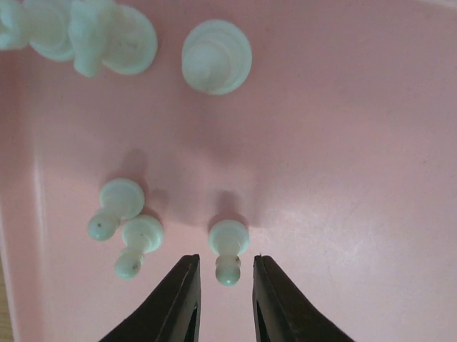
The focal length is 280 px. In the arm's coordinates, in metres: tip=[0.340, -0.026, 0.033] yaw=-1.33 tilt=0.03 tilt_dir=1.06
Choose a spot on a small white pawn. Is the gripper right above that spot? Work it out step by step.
Small white pawn: at (229, 235)
Spot straight below the gripper: (227, 272)
Gap right in the image ≈ 0.000 m
Gap up in the image ≈ 0.006 m
Image right, in the arm's axes = (cos(yaw), sin(yaw)) = (cos(-1.33), sin(-1.33)) = (0.238, -0.971)
Image up, in the arm's axes = (-sin(yaw), cos(yaw)) = (0.971, 0.238)
Move = gap right × image right + gap up × image up = 0.000 × (0.238, -0.971) + 0.006 × (0.971, 0.238) = (0.006, 0.001) m
Goal = tip + move = (0.340, -0.026) + (0.006, 0.001) = (0.346, -0.025) m
Length of the move = √(0.006² + 0.001²) = 0.006 m
Lined up (within 0.02 m)? 0.006 < 0.02, so yes
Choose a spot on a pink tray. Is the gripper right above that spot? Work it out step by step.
Pink tray: at (330, 149)
Spot straight below the gripper: (227, 272)
Gap right in the image ≈ 0.034 m
Gap up in the image ≈ 0.039 m
Image right, in the arm's axes = (cos(yaw), sin(yaw)) = (cos(-1.33), sin(-1.33)) = (0.238, -0.971)
Image up, in the arm's axes = (-sin(yaw), cos(yaw)) = (0.971, 0.238)
Move = gap right × image right + gap up × image up = 0.034 × (0.238, -0.971) + 0.039 × (0.971, 0.238) = (0.046, -0.024) m
Goal = tip + move = (0.340, -0.026) + (0.046, -0.024) = (0.386, -0.050) m
Length of the move = √(0.046² + (-0.024)²) = 0.052 m
Lined up (within 0.02 m)? 0.052 ≥ 0.02, so no
